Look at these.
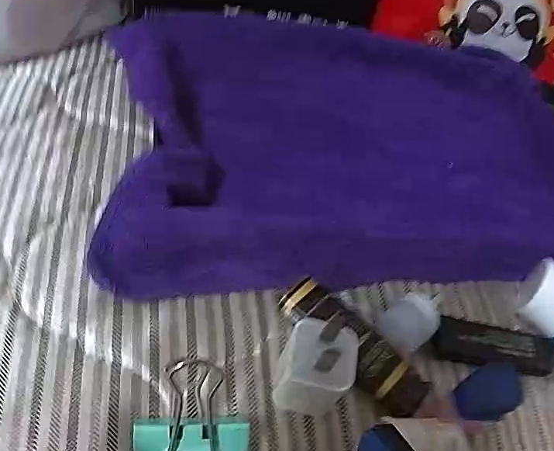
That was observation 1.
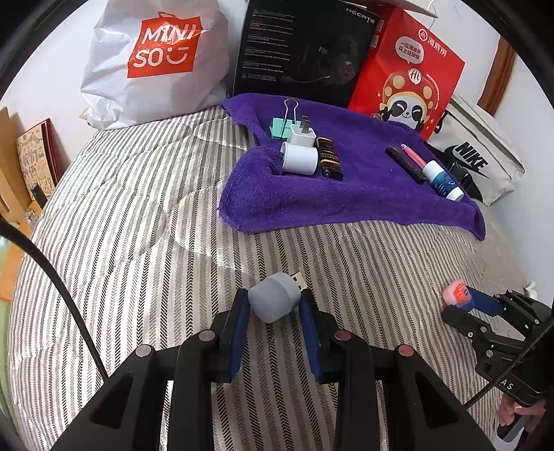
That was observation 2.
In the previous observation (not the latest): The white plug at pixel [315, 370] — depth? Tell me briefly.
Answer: Around 16.8 cm.
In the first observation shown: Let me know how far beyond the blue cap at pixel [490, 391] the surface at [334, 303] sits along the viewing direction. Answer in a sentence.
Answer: That's about 4.0 cm.
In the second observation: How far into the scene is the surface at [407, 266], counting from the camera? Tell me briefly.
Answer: About 16.5 cm.
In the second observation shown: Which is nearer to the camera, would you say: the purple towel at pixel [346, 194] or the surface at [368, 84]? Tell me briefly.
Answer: The purple towel at pixel [346, 194], it seems.
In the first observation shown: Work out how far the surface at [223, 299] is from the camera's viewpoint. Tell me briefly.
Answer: About 21.1 cm.
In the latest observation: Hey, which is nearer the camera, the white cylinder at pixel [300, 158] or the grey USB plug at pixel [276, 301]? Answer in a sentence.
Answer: The nearer one is the grey USB plug.
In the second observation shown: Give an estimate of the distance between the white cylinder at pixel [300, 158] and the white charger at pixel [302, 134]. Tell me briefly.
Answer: Roughly 4.1 cm.
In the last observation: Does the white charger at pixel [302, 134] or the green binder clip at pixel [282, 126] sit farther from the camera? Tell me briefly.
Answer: The green binder clip, by depth.
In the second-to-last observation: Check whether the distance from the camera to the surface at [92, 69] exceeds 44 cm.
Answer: no
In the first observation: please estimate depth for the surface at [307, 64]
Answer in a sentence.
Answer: The surface at [307, 64] sits about 35.0 cm away.
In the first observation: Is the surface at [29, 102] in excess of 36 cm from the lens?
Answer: no
